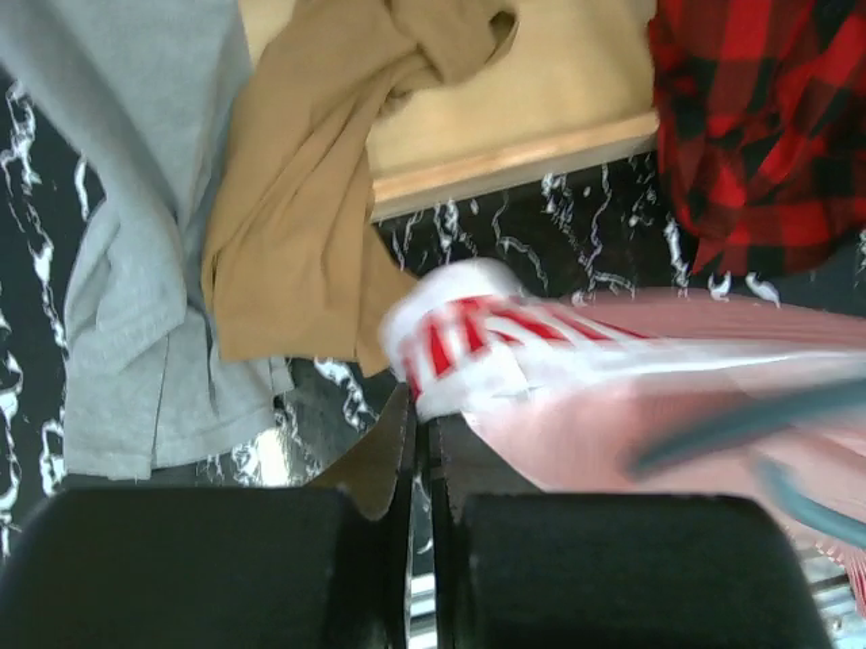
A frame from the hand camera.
Distance the end effector must still advance to draw level with the plaid shirt located at x=762, y=77 (mm)? Format: JSON
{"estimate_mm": 327}
State the lateral offset of the plaid shirt located at x=762, y=77 with respect to the gripper tips. (in mm) Format: JSON Count right as positive.
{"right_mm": 252}
If we only count the gripper's forward direction, how far is the tan garment located at x=302, y=280 from the fingertips (mm)? Format: JSON
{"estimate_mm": 177}
